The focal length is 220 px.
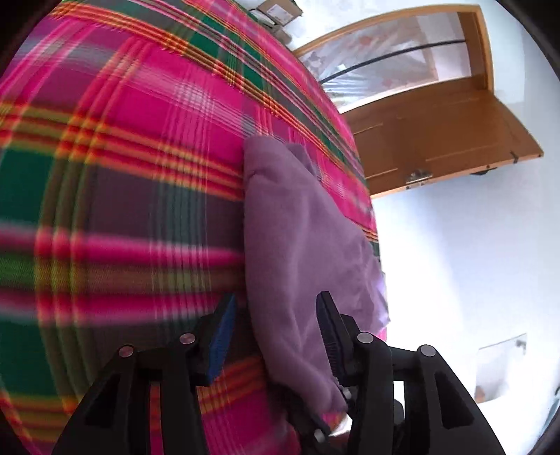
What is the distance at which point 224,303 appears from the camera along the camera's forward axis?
10.7 centimetres

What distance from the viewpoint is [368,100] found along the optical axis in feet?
5.011

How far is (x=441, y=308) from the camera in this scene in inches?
40.72

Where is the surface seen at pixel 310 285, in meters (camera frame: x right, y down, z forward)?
(0.024, 0.034, 0.162)

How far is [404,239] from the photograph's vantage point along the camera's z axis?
4.173 feet

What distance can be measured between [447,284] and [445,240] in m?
0.282

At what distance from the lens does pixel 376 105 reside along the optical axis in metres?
1.460

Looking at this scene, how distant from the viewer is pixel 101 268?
0.240 ft

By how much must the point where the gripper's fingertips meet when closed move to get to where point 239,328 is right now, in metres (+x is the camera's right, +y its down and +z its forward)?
(-0.026, 0.023, 0.003)

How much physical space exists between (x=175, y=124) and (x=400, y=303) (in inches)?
58.80

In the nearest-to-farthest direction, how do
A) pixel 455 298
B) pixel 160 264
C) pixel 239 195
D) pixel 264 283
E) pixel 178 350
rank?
pixel 178 350 → pixel 160 264 → pixel 264 283 → pixel 239 195 → pixel 455 298

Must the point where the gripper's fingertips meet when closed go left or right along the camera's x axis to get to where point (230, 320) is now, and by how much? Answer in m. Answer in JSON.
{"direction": "left", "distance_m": 0.025}

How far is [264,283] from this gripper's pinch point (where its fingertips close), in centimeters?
1.4

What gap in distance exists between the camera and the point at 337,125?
503 mm

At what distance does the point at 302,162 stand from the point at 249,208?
83mm

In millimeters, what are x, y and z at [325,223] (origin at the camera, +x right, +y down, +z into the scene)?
(39, -15, 181)

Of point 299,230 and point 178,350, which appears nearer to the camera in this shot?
point 178,350

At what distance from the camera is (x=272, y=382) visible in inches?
5.60

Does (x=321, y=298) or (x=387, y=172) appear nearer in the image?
(x=321, y=298)

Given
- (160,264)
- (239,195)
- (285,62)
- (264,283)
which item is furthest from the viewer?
(285,62)

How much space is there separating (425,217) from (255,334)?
4.808ft

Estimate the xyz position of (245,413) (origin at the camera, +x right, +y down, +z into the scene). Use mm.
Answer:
(-23, 121, 114)

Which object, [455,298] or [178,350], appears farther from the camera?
[455,298]

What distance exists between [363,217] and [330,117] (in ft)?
0.850

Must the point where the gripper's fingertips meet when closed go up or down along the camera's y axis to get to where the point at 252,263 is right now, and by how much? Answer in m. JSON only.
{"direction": "up", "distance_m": 0.021}

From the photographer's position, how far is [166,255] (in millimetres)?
103

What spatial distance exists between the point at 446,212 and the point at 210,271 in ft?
4.951
